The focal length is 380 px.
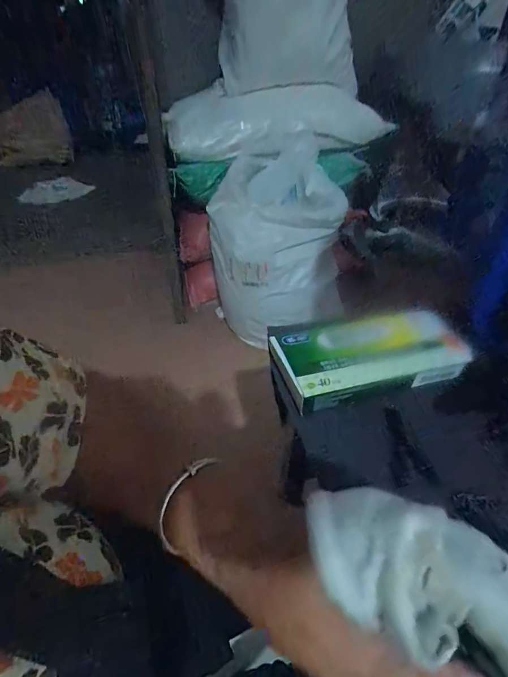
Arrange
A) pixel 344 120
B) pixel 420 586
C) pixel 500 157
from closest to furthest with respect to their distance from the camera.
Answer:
pixel 420 586, pixel 344 120, pixel 500 157

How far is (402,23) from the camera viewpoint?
43.50 inches

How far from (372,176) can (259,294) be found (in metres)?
0.586

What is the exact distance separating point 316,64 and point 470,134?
1.826 ft

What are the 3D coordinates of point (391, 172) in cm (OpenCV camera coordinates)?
(45.5, -55.2, 126.9)

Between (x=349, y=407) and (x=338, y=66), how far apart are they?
1.186m

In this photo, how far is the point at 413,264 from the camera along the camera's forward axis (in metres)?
1.583

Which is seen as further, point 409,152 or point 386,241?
point 386,241

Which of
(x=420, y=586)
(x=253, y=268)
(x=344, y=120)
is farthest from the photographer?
(x=344, y=120)

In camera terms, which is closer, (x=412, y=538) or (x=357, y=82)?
(x=412, y=538)

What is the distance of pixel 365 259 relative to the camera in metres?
1.551

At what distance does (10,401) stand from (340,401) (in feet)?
0.822

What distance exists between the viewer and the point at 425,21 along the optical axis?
44.21 inches

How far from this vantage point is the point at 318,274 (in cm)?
107.2

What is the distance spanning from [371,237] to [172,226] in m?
0.758

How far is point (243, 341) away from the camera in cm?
120.4

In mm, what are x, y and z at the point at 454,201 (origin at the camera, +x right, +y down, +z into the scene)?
(733, -501, 1399)

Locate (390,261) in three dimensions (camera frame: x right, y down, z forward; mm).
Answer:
(560, -317, 1570)

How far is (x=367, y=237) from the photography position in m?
1.471

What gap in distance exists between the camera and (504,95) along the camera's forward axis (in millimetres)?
1200

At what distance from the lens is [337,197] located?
1.057m

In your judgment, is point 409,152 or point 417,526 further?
point 409,152

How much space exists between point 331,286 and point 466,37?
36.38 inches
